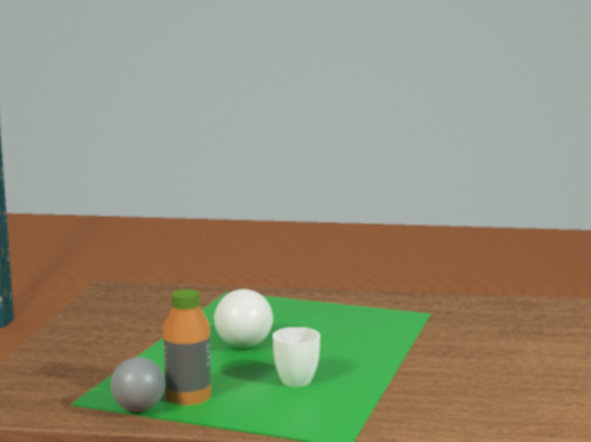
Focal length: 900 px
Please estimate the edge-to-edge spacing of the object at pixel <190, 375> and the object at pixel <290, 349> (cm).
7.4

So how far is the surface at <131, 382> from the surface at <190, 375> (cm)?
6.6

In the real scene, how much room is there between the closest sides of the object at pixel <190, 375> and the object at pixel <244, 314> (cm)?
9.8

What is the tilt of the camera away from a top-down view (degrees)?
77

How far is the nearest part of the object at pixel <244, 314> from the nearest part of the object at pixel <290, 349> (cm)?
6.7

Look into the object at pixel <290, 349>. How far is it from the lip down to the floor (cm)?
5.0

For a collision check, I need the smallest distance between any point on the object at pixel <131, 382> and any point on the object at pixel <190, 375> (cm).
0.6

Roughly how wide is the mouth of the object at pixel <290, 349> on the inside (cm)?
5.1

